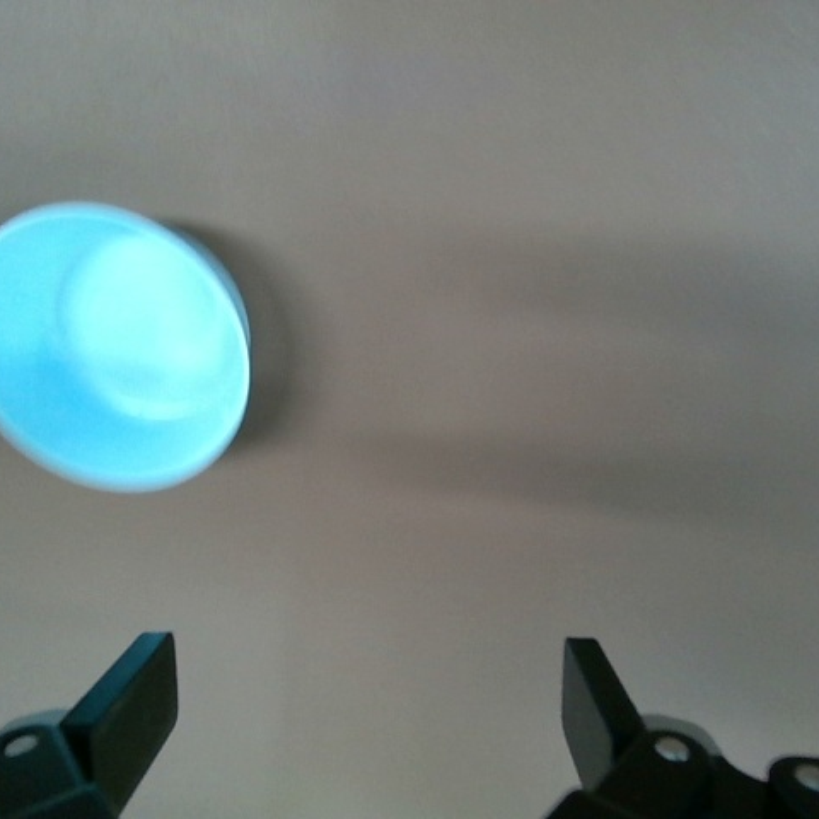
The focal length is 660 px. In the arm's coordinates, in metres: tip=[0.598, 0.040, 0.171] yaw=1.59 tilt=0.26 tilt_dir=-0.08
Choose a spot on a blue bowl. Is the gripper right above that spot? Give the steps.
Blue bowl: at (101, 325)
Going straight down, the gripper lands at: (401, 405)
Gap right in the picture ≈ -0.140 m
Gap up in the picture ≈ 0.042 m
Picture right, in the arm's axes = (cos(yaw), sin(yaw)) = (cos(1.59), sin(1.59)) = (-0.019, 1.000)
Picture up, in the arm's axes = (-sin(yaw), cos(yaw)) = (-1.000, -0.019)
Move = gap right × picture right + gap up × picture up = -0.140 × (-0.019, 1.000) + 0.042 × (-1.000, -0.019) = (-0.039, -0.141) m
New position = tip + move = (0.598, 0.040) + (-0.039, -0.141) = (0.559, -0.101) m
Length of the move = √((-0.039)² + (-0.141)²) = 0.146 m
Lined up (within 0.02 m)? 0.146 ≥ 0.02, so no
